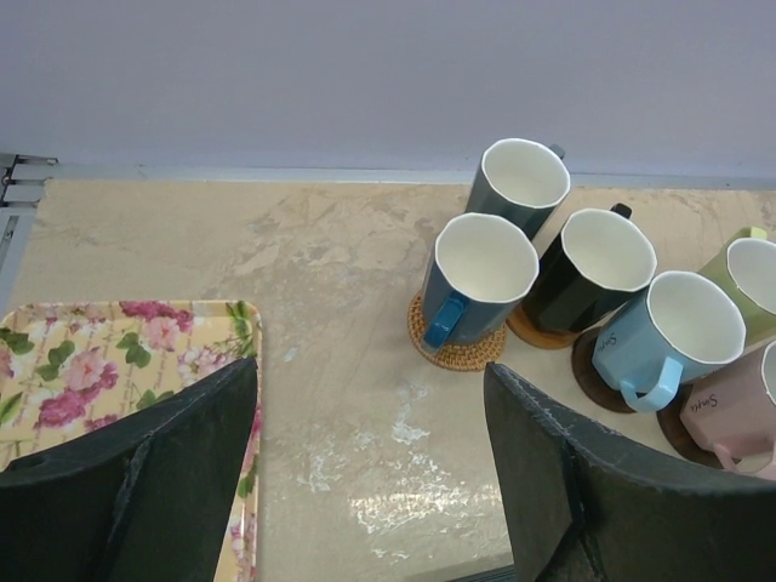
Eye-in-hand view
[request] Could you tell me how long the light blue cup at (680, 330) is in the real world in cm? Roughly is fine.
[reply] Around 12 cm.
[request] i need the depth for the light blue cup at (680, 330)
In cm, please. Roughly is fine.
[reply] Around 39 cm.
